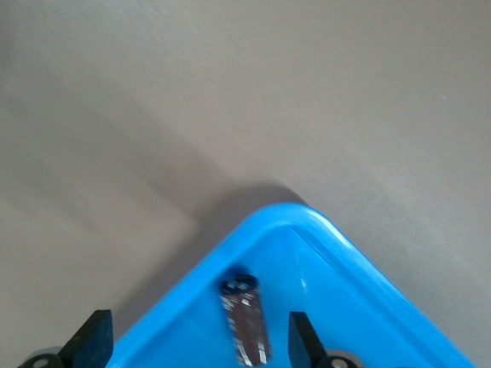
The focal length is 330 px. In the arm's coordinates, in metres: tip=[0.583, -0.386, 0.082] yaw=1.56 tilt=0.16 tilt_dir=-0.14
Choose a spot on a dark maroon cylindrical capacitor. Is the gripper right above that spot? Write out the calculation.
Dark maroon cylindrical capacitor: at (239, 295)
Spot straight below the gripper: (206, 282)
Offset right in the picture: about 0.022 m
Offset up in the picture: about -0.012 m
Picture right, in the arm's axes = (cos(yaw), sin(yaw)) = (cos(1.56), sin(1.56)) = (0.011, 1.000)
Picture up, in the arm's axes = (-sin(yaw), cos(yaw)) = (-1.000, 0.011)
Move = offset right * picture right + offset up * picture up = 0.022 * (0.011, 1.000) + (-0.012) * (-1.000, 0.011) = (0.012, 0.022) m
Target = tip + move = (0.583, -0.386) + (0.012, 0.022) = (0.595, -0.364) m
Length of the move = sqrt(0.012^2 + 0.022^2) = 0.025 m
Lined up (within 0.02 m)? 0.025 >= 0.02, so no
